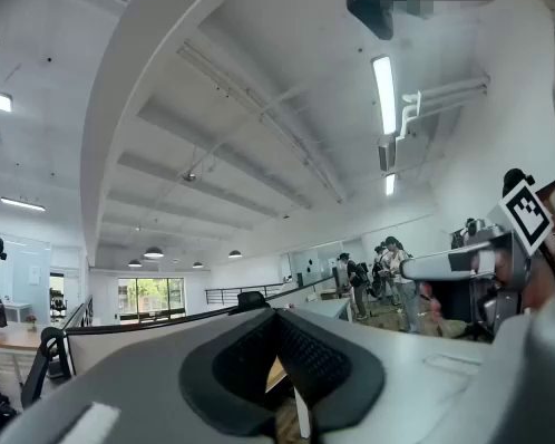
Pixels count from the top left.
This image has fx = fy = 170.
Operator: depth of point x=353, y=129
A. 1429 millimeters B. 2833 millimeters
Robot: B
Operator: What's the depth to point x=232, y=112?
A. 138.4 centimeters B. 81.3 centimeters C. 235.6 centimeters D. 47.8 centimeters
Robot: C
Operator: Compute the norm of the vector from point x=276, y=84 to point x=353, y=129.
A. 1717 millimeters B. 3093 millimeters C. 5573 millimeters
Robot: A
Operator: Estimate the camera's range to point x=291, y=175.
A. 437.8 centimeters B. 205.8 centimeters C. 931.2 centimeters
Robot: A
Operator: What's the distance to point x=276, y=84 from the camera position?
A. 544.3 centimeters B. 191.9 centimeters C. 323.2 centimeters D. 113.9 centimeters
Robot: B
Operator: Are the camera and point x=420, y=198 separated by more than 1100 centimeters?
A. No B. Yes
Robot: A
